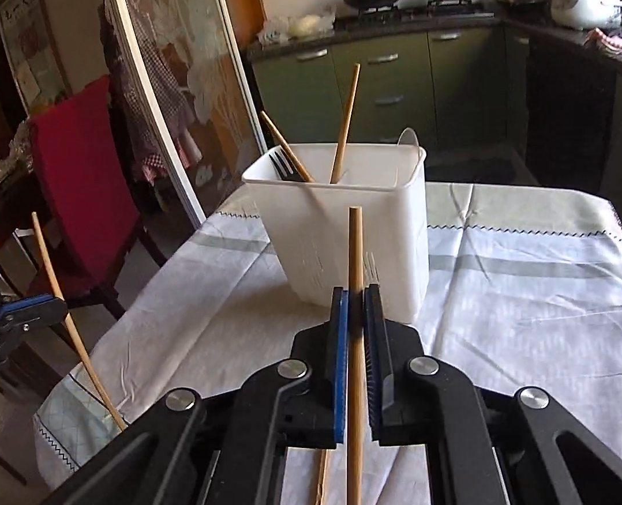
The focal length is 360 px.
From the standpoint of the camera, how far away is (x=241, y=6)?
155.9cm

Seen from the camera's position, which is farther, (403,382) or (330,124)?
(330,124)

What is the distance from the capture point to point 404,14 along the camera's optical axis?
1.487 metres

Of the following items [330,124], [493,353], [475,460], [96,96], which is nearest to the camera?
[475,460]

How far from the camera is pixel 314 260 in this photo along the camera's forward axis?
302 millimetres

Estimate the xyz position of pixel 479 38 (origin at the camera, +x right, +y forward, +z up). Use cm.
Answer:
(77.7, 130.7, 99.4)

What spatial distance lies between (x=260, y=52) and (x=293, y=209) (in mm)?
1550

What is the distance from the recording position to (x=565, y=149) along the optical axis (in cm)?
104.5

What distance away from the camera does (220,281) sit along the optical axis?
42.3 cm

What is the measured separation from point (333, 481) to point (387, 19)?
1869 mm

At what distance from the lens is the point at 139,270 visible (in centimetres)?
177.6

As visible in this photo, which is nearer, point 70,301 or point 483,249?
point 483,249

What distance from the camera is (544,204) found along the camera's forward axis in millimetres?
370

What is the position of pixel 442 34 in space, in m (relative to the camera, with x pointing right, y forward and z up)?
(0.589, 1.329, 1.000)

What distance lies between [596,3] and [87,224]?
6.499 feet

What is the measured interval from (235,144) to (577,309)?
1379 mm

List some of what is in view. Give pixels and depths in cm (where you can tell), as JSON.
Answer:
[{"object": "pale spoon", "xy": [409, 138]}, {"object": "dark fork", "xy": [287, 166], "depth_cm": 30.5}]

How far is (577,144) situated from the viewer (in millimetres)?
944
